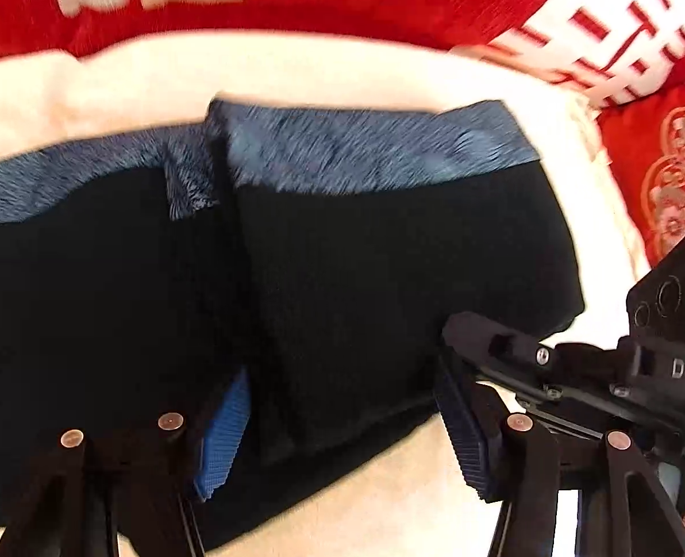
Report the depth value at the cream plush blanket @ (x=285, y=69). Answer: 0.20 m
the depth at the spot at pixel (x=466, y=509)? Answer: 0.20 m
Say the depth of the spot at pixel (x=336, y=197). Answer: 0.16 m
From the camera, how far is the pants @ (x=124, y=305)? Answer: 0.16 m
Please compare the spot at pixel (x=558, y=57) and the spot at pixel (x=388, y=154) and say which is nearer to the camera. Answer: the spot at pixel (x=388, y=154)
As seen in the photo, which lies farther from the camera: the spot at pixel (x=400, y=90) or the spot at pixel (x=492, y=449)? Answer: the spot at pixel (x=400, y=90)
